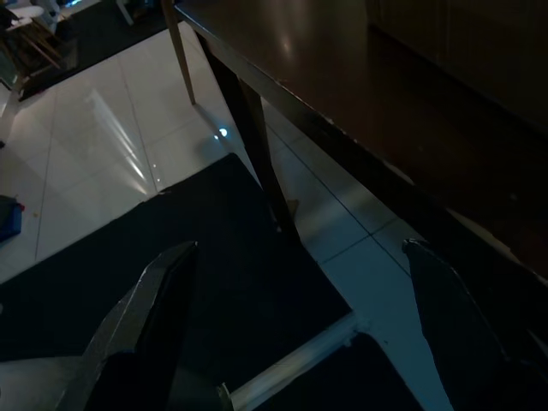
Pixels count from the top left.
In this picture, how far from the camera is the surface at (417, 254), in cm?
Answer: Roughly 10.4 cm
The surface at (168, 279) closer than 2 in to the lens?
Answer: Nope
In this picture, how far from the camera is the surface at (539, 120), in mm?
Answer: Roughly 209 mm
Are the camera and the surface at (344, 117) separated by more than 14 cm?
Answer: Yep
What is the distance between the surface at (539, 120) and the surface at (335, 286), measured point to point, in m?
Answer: Roughly 0.809 m
